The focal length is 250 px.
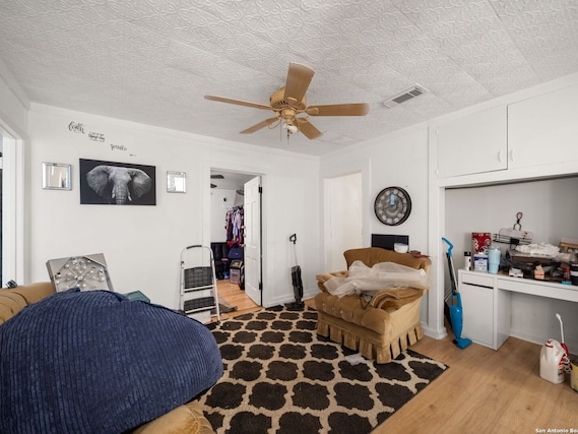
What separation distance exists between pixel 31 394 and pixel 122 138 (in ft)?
9.90

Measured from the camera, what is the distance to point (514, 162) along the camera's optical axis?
2.27 meters

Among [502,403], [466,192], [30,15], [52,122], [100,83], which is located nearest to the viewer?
[30,15]

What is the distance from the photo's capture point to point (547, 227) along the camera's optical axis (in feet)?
8.25

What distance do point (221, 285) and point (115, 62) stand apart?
427 centimetres

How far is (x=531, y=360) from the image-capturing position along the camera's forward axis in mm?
2311

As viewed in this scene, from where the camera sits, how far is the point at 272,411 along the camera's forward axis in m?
1.82

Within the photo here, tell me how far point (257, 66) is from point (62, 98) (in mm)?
1956

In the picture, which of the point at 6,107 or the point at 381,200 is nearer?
the point at 6,107

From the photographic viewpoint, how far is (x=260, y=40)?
1.61 meters

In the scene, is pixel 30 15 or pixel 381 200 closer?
pixel 30 15

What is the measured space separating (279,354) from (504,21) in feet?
10.1

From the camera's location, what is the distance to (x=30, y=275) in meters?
2.51

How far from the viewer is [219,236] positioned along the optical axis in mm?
6428

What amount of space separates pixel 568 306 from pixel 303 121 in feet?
10.4

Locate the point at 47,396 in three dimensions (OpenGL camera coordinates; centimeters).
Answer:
(-51, -38, -56)

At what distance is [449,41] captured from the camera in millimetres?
1604

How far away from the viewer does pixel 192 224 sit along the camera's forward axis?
3.38 m

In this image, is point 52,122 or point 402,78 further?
point 52,122

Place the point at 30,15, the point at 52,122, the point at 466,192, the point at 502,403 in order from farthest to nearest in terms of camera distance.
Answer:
the point at 466,192
the point at 52,122
the point at 502,403
the point at 30,15

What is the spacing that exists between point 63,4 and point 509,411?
3.76 metres

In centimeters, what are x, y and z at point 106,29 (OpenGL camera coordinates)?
(-110, 113, -157)

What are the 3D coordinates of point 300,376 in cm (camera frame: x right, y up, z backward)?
(10, -138, -219)
